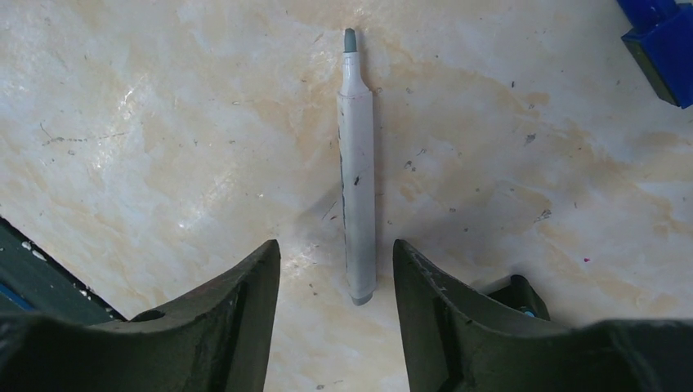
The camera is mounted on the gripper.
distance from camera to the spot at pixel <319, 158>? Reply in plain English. Somewhere near 14.2 centimetres.
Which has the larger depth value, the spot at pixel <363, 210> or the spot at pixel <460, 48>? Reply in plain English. That would be the spot at pixel <363, 210>.
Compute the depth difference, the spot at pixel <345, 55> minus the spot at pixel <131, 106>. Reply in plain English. That's about -3.6 centimetres.
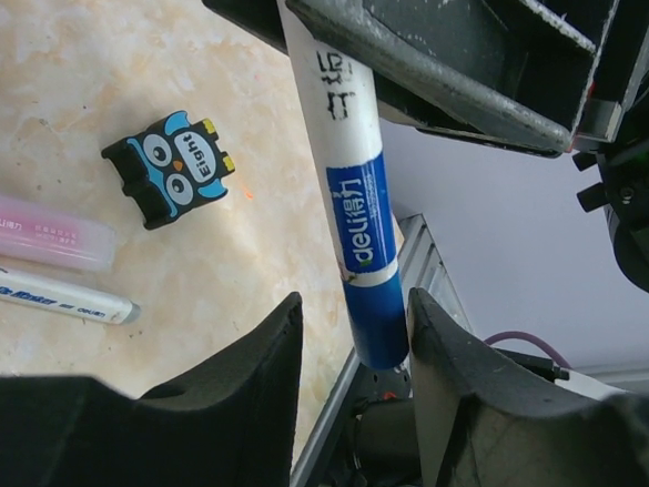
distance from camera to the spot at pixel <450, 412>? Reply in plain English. Somewhere near 7.6 centimetres.
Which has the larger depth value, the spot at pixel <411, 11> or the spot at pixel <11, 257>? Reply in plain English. That would be the spot at pixel <11, 257>.
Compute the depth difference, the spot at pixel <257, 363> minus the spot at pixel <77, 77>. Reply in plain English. That's about -16.2 centimetres.
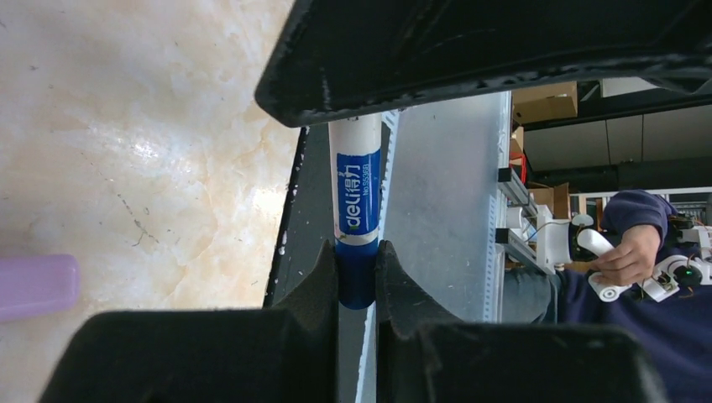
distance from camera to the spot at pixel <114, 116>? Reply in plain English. Somewhere near 18.3 centimetres.
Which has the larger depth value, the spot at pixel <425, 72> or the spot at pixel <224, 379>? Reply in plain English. That would be the spot at pixel <425, 72>.
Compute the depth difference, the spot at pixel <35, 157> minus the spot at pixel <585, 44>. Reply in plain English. That's about 9.3 centimetres.
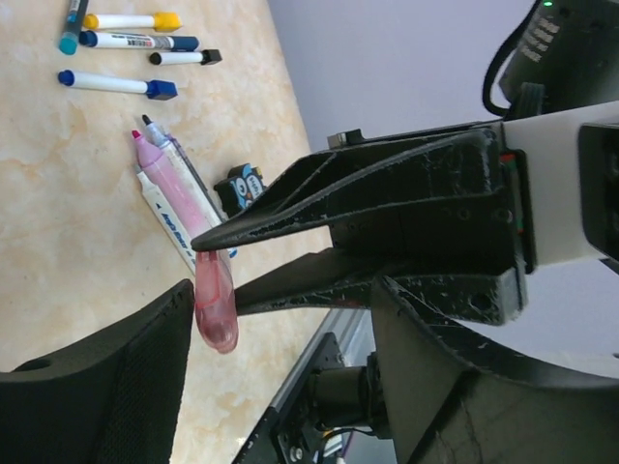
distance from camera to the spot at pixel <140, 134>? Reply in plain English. Somewhere near 29.2 centimetres.
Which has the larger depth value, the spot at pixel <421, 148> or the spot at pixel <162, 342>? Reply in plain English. That would be the spot at pixel <421, 148>.
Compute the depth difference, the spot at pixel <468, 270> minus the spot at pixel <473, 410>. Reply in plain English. That's about 9.2 centimetres.
